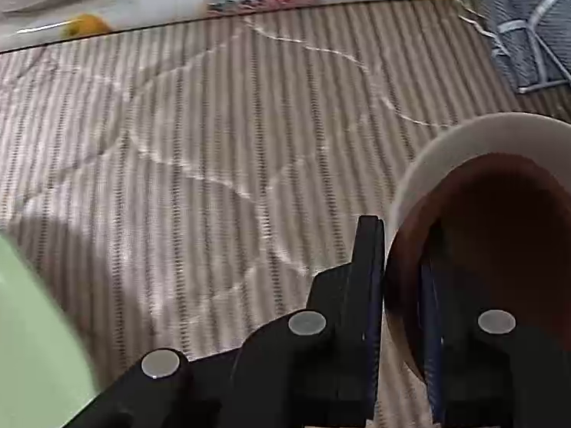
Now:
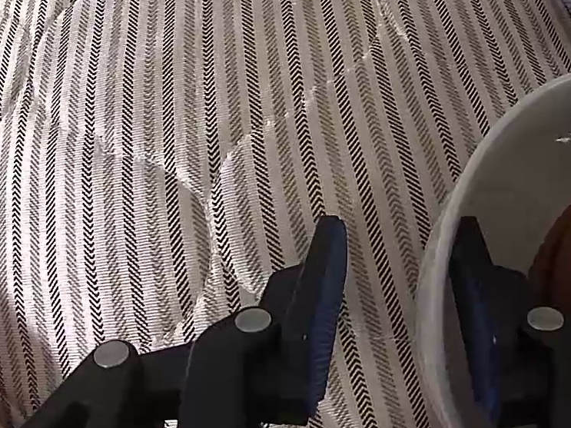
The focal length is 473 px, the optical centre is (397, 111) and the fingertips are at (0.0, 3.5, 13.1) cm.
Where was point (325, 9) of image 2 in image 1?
[337, 87]
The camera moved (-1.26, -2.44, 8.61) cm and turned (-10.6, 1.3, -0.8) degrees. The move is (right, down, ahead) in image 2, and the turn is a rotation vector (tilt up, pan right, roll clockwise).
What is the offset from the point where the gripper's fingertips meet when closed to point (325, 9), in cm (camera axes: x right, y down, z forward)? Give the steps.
Same point in image 1: (337, 87)
Lens distortion: too large to triangulate
Depth by eye ~ 18.2 cm
Right of the camera = (x - centre x) * depth / focal length = (325 - 397) * 18.2 / 473 = -2.8 cm
Down from the camera = (y - centre y) * depth / focal length = (9 - 111) * 18.2 / 473 = -3.9 cm
From the fingertips = (right, down, depth) - fingertips = (-2.8, -3.9, 18.2) - (0.0, 3.5, 13.1) = (-2.8, -7.4, 5.1) cm
Would closing now pinch that exact spot? no
